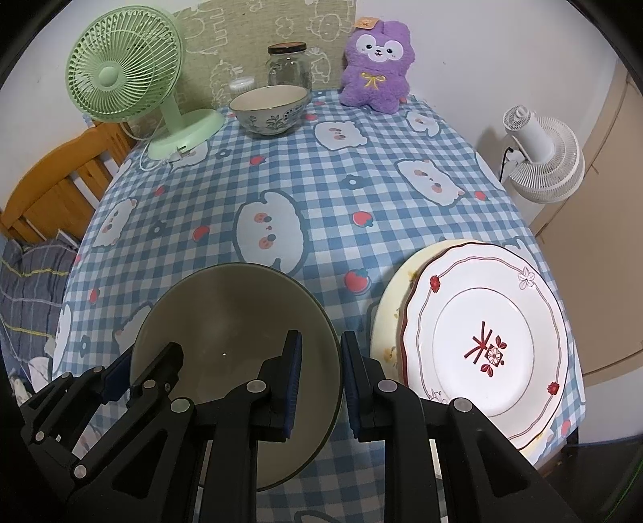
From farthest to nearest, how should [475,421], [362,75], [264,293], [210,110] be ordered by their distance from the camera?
[210,110] → [362,75] → [264,293] → [475,421]

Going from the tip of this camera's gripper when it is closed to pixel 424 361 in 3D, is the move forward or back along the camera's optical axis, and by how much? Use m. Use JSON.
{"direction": "forward", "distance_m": 0.021}

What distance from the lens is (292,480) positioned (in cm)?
14.7

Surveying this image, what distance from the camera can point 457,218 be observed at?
0.266 m

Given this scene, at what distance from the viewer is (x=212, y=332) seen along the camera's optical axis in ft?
0.504

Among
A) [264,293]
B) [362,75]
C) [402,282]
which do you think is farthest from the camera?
[362,75]

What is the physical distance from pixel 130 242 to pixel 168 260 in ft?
0.295

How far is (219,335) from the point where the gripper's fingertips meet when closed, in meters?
0.074

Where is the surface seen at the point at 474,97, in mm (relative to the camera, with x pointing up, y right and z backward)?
(499, 430, -452)

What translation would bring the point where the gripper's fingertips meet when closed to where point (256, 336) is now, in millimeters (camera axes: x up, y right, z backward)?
(-3, -43, -27)

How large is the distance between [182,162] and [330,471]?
46.0 cm

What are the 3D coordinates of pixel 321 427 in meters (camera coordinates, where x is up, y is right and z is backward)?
(-0.071, 0.001, -0.101)

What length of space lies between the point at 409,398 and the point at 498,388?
0.152 m

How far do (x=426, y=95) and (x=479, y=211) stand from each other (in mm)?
429

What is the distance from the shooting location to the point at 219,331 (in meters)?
0.155

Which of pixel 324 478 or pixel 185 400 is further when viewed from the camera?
pixel 324 478

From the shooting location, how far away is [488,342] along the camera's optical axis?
17.0 cm

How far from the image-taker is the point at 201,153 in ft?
1.143

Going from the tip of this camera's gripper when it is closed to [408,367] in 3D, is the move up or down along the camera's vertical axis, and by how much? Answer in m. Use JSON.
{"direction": "down", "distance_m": 0.022}

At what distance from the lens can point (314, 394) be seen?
121 millimetres

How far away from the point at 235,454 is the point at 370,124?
0.455 meters

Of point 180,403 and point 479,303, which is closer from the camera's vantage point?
point 180,403

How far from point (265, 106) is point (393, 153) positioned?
233mm

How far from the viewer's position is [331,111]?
1.312ft

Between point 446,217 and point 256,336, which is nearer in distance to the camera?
point 256,336

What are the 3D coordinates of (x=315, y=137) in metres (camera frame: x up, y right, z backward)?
(0.221, -0.007, -0.352)

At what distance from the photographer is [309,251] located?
0.811 feet
